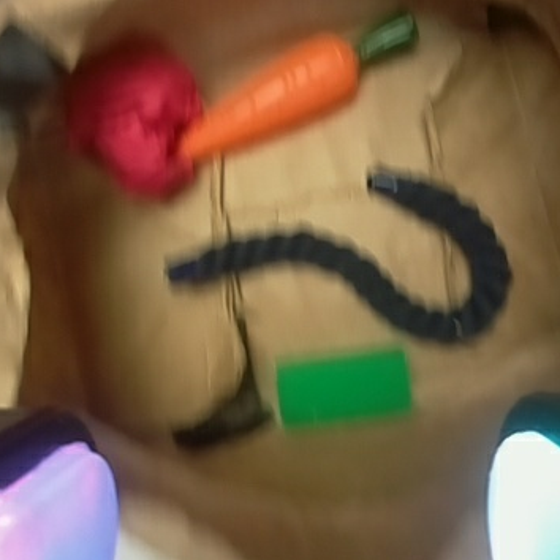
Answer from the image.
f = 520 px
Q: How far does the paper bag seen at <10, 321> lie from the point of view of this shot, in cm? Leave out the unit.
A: 16.2
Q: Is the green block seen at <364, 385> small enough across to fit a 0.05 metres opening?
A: Yes.
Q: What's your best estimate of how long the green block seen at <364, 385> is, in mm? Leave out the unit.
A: 62
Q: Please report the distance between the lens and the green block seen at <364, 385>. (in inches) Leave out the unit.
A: 9.6
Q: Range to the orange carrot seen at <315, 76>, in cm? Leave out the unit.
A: 23.9
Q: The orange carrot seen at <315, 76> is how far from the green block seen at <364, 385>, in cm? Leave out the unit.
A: 14.5
